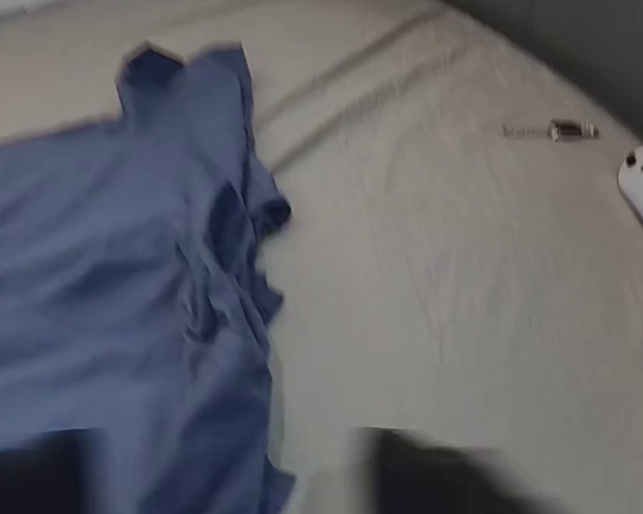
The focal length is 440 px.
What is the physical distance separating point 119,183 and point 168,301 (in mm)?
142

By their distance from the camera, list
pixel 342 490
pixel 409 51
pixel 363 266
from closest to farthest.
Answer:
pixel 342 490, pixel 363 266, pixel 409 51

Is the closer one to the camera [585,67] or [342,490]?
[342,490]

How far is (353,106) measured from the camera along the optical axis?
1.488 feet

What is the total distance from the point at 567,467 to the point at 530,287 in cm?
12.3

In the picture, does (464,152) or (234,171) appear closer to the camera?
(234,171)

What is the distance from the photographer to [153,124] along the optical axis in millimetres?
405

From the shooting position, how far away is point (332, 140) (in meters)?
0.401

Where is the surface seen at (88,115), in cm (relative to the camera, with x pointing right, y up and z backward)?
(-26.4, 16.5, -44.1)

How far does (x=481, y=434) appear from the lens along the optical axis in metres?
0.210

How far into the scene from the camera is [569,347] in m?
0.249

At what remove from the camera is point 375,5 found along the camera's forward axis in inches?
31.96

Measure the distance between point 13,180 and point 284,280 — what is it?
28.3 cm

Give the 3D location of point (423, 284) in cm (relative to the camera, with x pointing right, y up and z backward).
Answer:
(6.6, -1.7, -27.9)

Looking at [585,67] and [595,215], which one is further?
[585,67]

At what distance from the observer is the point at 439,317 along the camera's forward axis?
0.262 metres

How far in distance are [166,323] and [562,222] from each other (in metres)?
0.309

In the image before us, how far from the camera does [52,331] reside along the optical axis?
227mm

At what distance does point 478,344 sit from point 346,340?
0.079 metres

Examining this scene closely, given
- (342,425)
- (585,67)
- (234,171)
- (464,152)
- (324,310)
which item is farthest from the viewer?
(585,67)

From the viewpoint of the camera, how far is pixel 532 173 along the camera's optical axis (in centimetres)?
38.1

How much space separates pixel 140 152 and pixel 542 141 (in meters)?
0.403

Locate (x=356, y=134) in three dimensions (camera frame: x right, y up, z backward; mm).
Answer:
(35, 115, -411)
